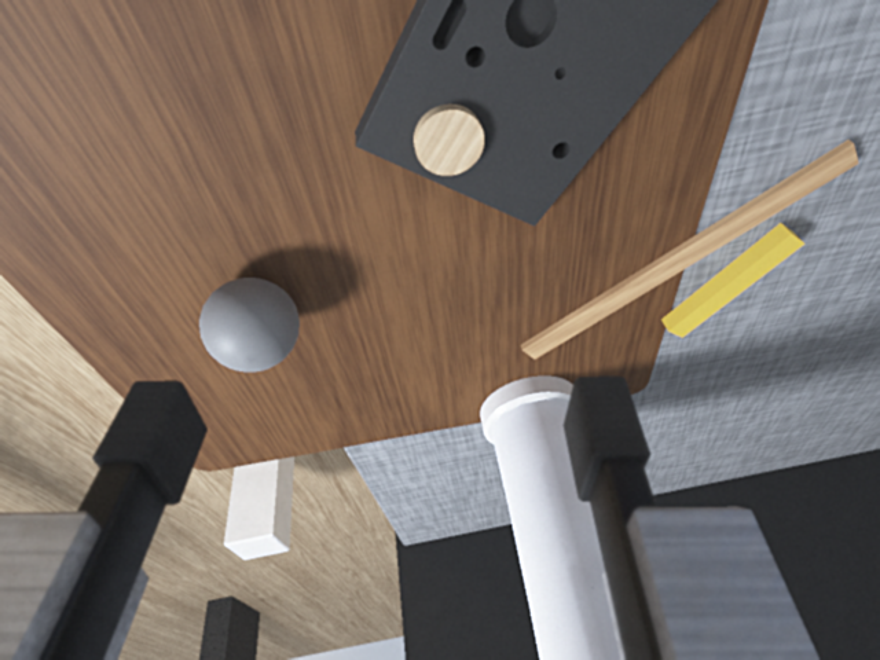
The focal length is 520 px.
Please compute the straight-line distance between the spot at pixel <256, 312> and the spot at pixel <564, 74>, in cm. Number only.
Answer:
20
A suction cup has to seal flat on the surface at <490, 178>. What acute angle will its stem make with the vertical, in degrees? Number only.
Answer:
0
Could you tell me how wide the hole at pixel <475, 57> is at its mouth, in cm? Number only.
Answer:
1
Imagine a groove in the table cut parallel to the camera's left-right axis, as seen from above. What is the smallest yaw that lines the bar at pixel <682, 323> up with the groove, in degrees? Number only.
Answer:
57
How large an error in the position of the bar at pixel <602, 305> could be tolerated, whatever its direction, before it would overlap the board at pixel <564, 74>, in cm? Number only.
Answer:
10
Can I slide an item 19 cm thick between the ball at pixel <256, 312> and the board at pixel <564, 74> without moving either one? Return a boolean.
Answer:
false
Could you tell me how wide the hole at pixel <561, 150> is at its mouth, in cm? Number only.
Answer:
1
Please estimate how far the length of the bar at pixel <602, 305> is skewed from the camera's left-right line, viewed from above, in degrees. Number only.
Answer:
41
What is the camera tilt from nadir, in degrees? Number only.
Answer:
48
